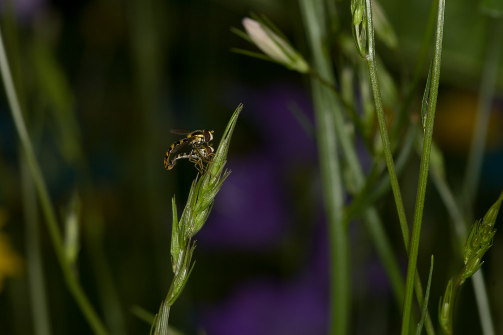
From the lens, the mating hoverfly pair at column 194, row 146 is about 146 millimetres away.
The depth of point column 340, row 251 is 164 millimetres.
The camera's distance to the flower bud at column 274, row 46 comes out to 145 millimetres.
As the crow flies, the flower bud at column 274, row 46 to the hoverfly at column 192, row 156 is 25 millimetres.
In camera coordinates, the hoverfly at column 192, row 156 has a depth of 141 millimetres.
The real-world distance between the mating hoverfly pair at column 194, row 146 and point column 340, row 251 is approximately 40 millimetres.
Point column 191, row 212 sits 119 millimetres from the camera.
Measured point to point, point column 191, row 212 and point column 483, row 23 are 130 millimetres apart.
